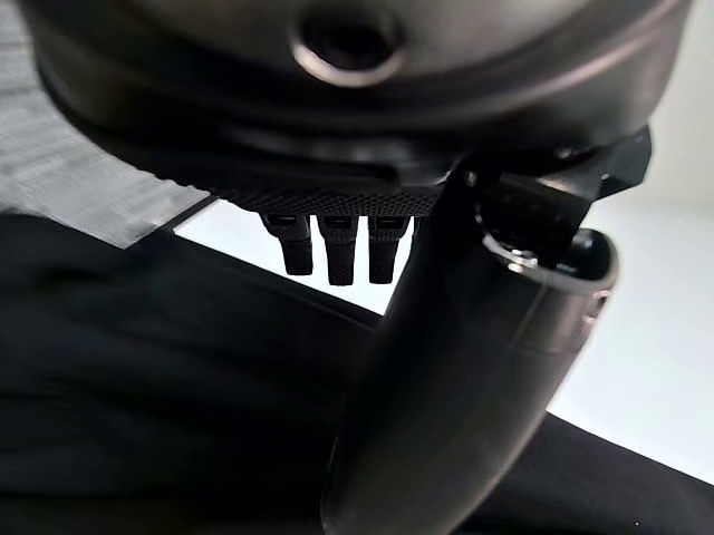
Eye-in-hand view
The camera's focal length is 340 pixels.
I want to know how far the point at (617, 151) is from the camera. I need it in cm. A rough figure will do. -> 7 cm
Tell me the distance from the viewpoint to the point at (435, 484). I need it in cm. A rough figure will do. -> 9 cm
From this vantage point, how far off is the point at (604, 273)? I need it in cm. A rough figure will do. -> 7 cm
What's the 3D distance the point at (59, 98) to the point at (526, 321)? I need it in cm. A rough figure will do. -> 10 cm
Compute the norm of the vector from the point at (435, 484) to the point at (417, 359). I need it in cm. A rough figure will do. -> 4 cm
distance from camera to the point at (479, 362)? I need it in cm. A rough figure will do. -> 7 cm
What's the depth to the point at (526, 321)? I need it in cm. A rough figure will do. -> 6 cm
